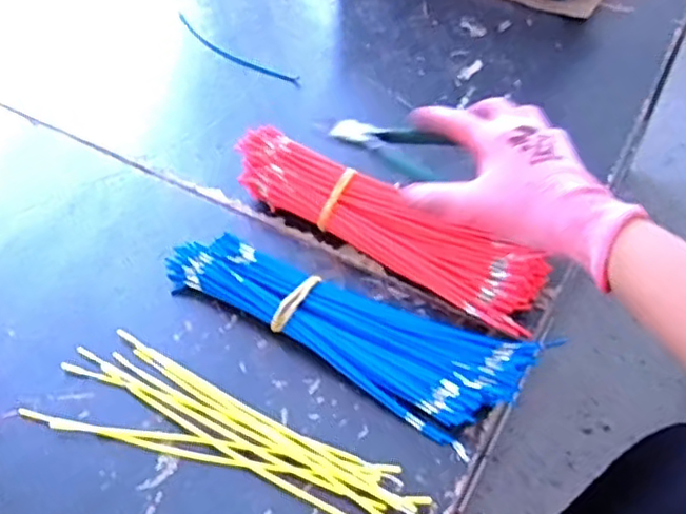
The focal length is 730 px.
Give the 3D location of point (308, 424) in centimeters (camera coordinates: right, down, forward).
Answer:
(-2.2, 10.6, 46.0)

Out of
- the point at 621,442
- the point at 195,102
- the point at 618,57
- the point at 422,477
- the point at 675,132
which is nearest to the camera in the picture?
the point at 422,477

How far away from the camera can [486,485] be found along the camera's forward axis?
1020 millimetres

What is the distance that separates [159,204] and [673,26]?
23.25 inches

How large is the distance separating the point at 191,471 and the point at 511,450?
0.73 meters

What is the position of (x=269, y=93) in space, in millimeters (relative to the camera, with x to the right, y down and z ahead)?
(-70, -156, 694)

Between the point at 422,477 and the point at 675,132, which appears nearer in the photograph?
the point at 422,477

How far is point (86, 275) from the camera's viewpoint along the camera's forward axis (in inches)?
21.13

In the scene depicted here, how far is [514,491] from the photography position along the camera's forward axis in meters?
1.02

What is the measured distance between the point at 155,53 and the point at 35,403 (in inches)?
15.63

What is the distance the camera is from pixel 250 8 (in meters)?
0.80

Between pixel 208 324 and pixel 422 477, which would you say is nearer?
pixel 422 477

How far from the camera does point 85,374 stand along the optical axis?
48.0cm

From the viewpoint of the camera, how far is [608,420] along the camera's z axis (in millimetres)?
1081

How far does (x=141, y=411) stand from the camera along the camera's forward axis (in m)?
0.46

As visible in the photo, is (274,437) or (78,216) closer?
(274,437)

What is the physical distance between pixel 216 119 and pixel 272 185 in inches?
5.27

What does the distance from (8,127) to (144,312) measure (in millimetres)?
249

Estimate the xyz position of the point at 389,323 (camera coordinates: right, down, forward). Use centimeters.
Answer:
(3.2, 4.5, 49.6)

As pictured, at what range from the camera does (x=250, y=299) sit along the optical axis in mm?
502

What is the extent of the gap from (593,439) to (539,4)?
0.62 metres

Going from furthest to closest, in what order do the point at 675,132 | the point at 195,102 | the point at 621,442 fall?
the point at 675,132, the point at 621,442, the point at 195,102

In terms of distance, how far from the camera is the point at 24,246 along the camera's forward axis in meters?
0.56
